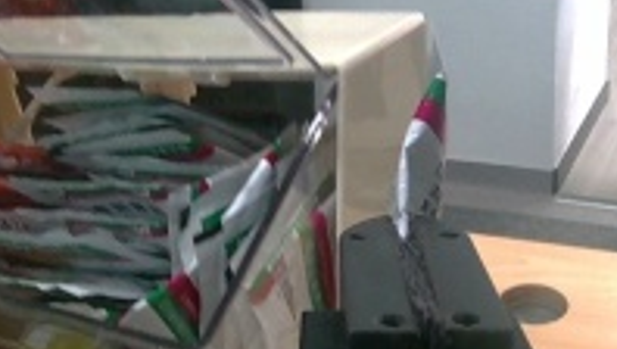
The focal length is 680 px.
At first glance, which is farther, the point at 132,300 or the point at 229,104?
the point at 229,104

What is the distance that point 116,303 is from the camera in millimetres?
202

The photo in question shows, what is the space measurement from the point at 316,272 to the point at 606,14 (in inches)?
91.05

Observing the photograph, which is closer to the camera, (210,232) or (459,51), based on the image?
(210,232)

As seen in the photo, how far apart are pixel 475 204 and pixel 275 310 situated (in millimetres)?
1796

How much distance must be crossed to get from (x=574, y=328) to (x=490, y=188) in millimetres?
1581

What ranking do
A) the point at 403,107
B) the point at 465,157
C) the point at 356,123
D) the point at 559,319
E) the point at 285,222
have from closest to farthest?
the point at 285,222 < the point at 356,123 < the point at 403,107 < the point at 559,319 < the point at 465,157

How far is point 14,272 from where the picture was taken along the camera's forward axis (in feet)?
0.758

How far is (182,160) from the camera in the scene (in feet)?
0.814

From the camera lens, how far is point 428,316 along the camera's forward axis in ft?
0.266

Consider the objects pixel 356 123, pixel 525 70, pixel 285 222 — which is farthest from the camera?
pixel 525 70

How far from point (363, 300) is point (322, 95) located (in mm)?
127

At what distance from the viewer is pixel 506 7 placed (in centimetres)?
177.8

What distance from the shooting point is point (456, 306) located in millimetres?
81

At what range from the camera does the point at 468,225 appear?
1.815m

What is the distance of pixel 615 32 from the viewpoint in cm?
317.3

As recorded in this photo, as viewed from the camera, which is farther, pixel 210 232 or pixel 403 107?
pixel 403 107

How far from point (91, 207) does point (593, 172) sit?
6.500ft

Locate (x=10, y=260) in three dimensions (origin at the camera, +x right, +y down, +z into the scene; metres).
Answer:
(-0.104, 0.030, 0.240)

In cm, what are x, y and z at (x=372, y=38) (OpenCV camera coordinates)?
(2.1, -4.3, 22.2)

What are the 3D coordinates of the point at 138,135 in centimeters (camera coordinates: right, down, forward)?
(-6.1, -1.4, 25.1)

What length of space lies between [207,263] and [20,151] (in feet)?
0.378

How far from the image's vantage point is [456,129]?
1990 millimetres
